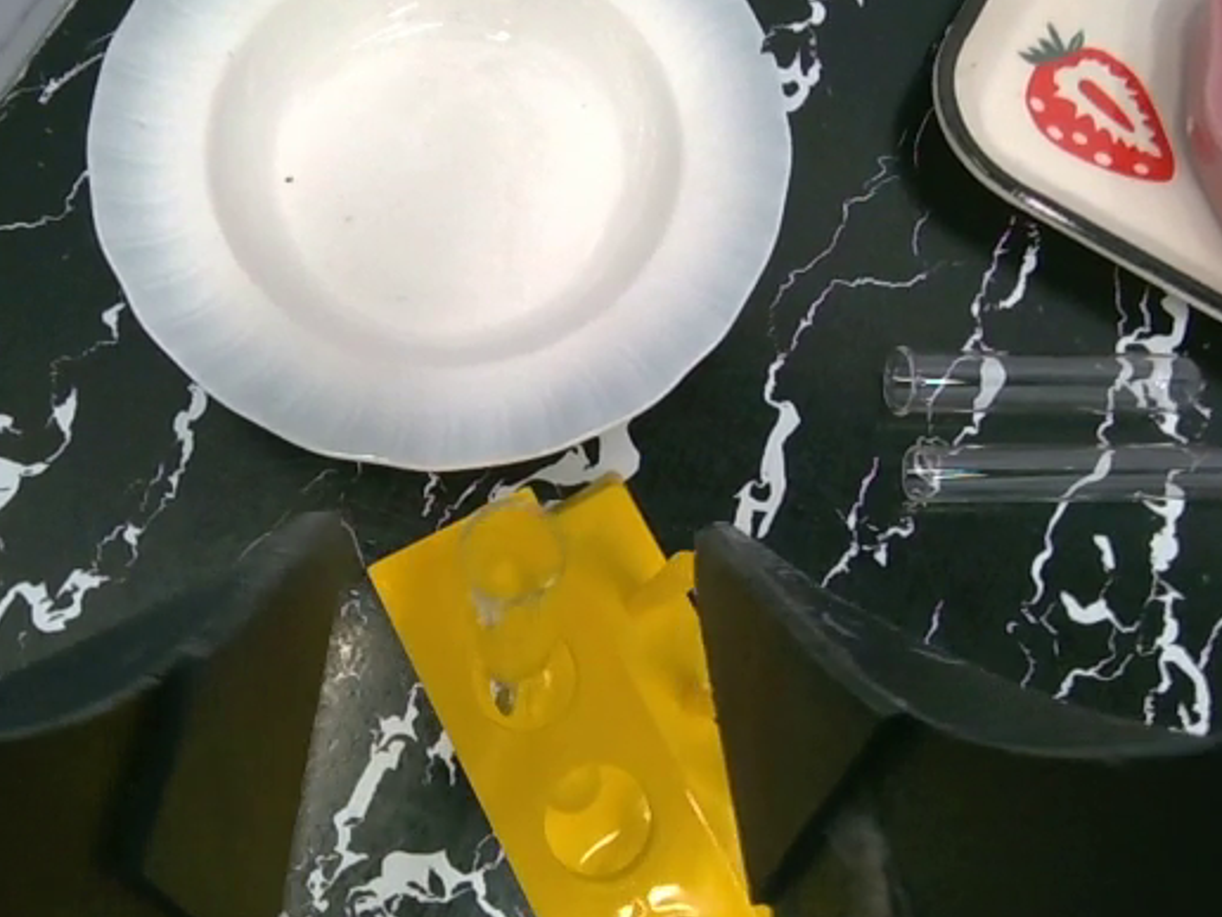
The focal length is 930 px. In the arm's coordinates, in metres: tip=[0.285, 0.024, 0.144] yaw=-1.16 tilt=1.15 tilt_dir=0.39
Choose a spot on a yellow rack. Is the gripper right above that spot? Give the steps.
Yellow rack: pixel (600, 759)
Where the gripper would land: (513, 572)
Gap right in the picture ~ 0.018 m
Gap up in the picture ~ -0.035 m
Picture right, in the arm's axes = (cos(yaw), sin(yaw)) = (cos(-1.16), sin(-1.16)) = (0.399, -0.917)
Picture up, in the arm's axes = (-sin(yaw), cos(yaw)) = (0.917, 0.399)
Move = gap right * picture right + gap up * picture up = 0.018 * (0.399, -0.917) + (-0.035) * (0.917, 0.399) = (-0.025, -0.030) m
Goal = tip + move = (0.285, 0.024) + (-0.025, -0.030) = (0.260, -0.006) m
Distance to move = sqrt((-0.025)**2 + (-0.030)**2) = 0.039 m
Lined up (within 0.02 m)? 0.039 >= 0.02, so no
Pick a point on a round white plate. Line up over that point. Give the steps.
Round white plate: pixel (162, 204)
Where the gripper would land: (513, 572)
Gap right in the picture ~ -0.103 m
Gap up in the picture ~ 0.112 m
Picture right, in the arm's axes = (cos(yaw), sin(yaw)) = (cos(-1.16), sin(-1.16)) = (0.399, -0.917)
Picture up, in the arm's axes = (-sin(yaw), cos(yaw)) = (0.917, 0.399)
Move = gap right * picture right + gap up * picture up = -0.103 * (0.399, -0.917) + 0.112 * (0.917, 0.399) = (0.062, 0.139) m
Goal = tip + move = (0.285, 0.024) + (0.062, 0.139) = (0.347, 0.163) m
Distance to move = sqrt(0.062**2 + 0.139**2) = 0.152 m
Lined up already (within 0.02 m)? 0.152 >= 0.02, so no
